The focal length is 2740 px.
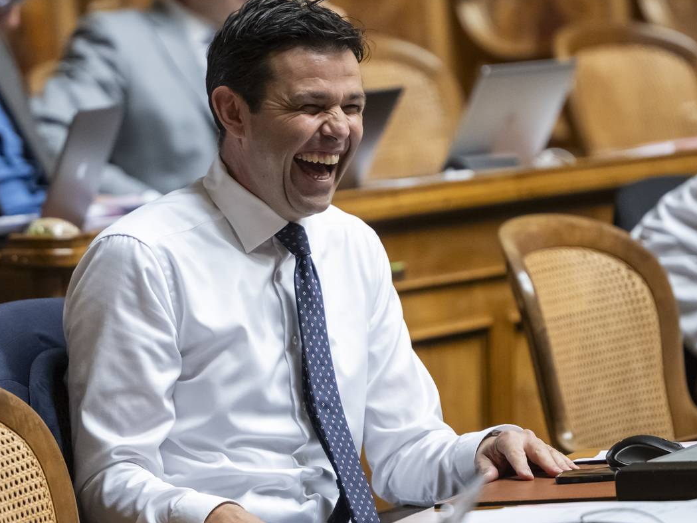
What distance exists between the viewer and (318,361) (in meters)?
3.95

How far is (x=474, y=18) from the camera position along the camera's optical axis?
36.4ft

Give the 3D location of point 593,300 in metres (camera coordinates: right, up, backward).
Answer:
(0.49, -0.08, -5.52)

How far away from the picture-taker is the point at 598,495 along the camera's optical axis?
3190mm

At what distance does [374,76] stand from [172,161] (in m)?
1.44

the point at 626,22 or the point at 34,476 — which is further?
the point at 626,22

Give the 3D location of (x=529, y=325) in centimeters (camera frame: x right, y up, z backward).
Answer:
(34, -12, -516)

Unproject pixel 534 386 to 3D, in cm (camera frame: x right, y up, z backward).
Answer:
(45, -30, -664)

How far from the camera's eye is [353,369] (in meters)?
4.10

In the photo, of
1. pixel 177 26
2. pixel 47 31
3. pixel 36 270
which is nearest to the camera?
pixel 36 270

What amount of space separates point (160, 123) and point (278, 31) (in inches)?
152

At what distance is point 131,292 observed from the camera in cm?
372

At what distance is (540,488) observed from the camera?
341cm

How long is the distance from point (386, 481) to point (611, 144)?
5.95 meters

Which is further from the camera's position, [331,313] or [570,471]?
[331,313]

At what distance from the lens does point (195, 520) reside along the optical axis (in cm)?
338

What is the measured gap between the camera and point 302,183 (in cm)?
395

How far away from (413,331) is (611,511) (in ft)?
10.8

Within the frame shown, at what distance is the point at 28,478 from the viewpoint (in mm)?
3410

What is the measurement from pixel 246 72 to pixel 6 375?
0.57 metres

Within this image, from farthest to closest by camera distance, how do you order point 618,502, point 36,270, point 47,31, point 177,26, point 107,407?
point 47,31, point 177,26, point 36,270, point 107,407, point 618,502

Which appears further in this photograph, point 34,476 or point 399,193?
point 399,193

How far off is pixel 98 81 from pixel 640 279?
95.7 inches
